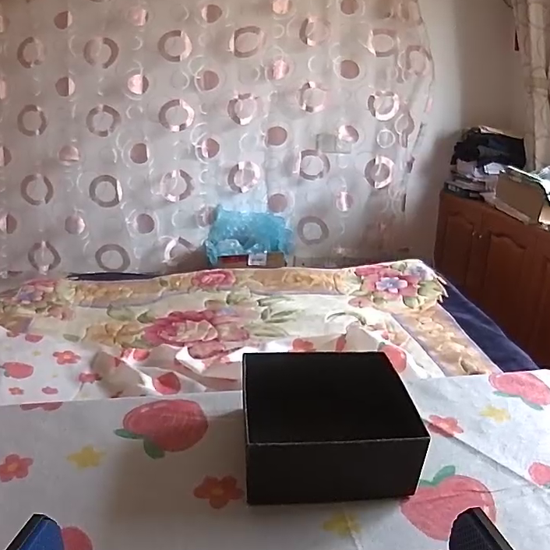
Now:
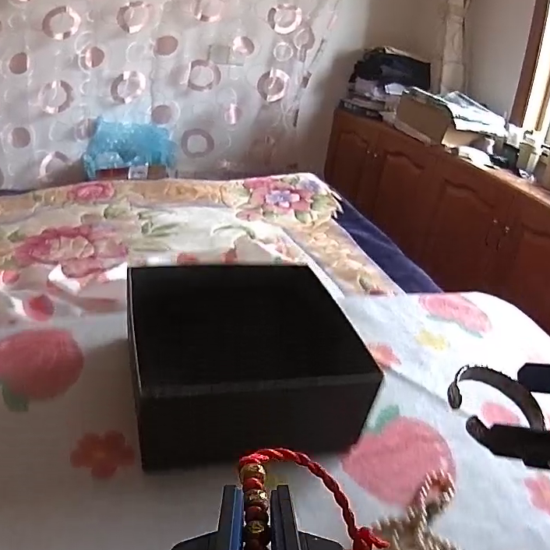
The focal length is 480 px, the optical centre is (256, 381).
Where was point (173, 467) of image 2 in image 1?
[271, 502]
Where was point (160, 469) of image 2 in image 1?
[262, 503]
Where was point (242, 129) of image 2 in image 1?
[354, 216]
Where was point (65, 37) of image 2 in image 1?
[181, 128]
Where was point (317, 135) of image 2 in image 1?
[426, 218]
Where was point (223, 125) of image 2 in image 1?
[336, 212]
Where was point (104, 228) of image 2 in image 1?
[227, 313]
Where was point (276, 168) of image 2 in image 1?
[388, 253]
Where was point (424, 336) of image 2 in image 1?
[488, 410]
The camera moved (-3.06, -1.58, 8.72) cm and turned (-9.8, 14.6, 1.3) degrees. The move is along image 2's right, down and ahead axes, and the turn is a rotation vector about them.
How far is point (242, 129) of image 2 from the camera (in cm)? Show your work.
In image 1: (354, 216)
Lens distortion: too large to triangulate
Estimated depth ~ 193.9 cm
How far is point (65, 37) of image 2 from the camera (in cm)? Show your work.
In image 1: (181, 128)
Lens distortion: too large to triangulate
Estimated depth ~ 140.9 cm
